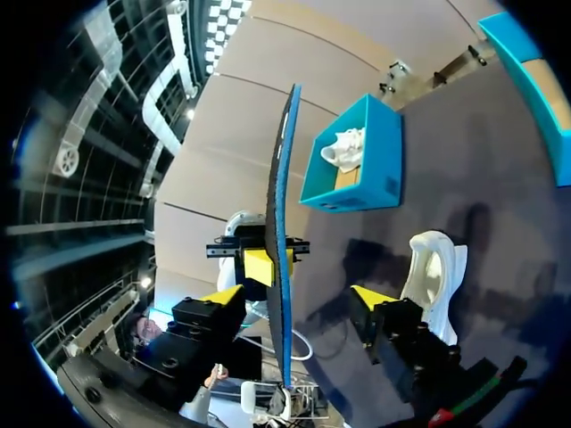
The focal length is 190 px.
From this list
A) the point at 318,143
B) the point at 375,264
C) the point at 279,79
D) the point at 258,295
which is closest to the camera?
the point at 258,295

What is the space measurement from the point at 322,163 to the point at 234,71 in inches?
63.57

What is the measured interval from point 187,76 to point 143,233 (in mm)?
5550

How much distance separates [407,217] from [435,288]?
0.639 feet

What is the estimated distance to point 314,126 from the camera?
5.973 feet

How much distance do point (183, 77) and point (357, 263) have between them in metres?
6.950

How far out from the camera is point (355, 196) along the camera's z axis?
1.506 ft

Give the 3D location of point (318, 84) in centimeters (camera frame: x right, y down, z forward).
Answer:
(21.1, -144.5, 162.6)

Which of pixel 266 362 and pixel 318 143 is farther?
pixel 266 362

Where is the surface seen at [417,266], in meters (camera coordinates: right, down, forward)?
(0.205, 0.081, 0.269)

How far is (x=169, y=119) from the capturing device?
15.322 feet

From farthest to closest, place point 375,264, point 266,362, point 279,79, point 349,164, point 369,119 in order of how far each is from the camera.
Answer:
1. point 279,79
2. point 266,362
3. point 349,164
4. point 375,264
5. point 369,119

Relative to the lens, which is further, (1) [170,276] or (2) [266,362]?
(1) [170,276]

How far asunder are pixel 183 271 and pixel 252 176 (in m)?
1.236

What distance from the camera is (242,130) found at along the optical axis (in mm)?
1662

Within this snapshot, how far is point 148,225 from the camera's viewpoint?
5144 mm

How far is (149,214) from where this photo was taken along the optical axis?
5.100 meters

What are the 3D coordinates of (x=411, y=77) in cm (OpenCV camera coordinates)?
(120.7, -151.4, 128.7)

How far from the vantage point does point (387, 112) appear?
0.439 meters

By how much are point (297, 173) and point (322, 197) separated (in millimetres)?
1460

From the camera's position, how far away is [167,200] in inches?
53.28

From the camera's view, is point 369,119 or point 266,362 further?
point 266,362

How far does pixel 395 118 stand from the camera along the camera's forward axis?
45.0 cm
